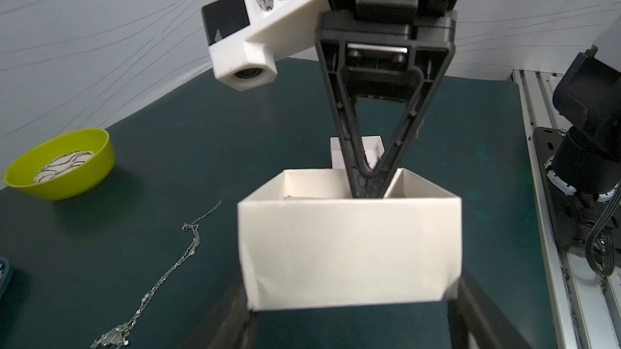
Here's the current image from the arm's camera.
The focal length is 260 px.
**How far must the fingertips go to be at the open white jewelry box at column 348, row 250? Measure in inches. A rough figure will do.**
1 inch

